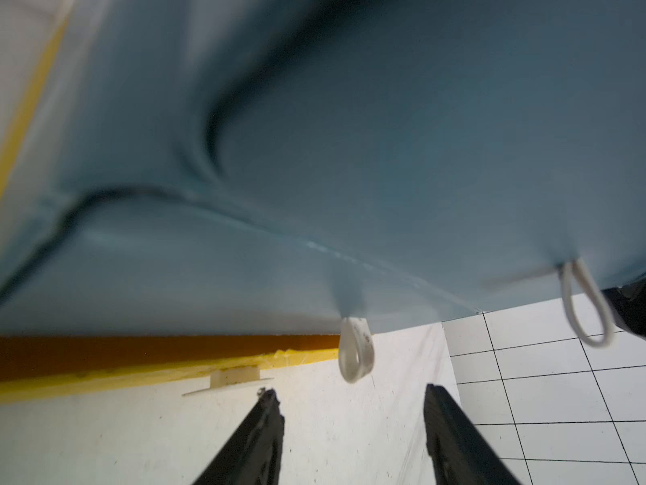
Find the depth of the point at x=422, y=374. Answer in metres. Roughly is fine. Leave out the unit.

0.46

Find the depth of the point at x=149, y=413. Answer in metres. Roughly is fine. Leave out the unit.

0.14

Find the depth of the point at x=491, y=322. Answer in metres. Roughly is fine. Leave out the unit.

0.61

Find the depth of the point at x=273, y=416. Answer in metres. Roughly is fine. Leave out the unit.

0.08

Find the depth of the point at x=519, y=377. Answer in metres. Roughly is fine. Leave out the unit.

0.56

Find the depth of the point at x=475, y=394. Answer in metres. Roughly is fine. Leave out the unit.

0.61

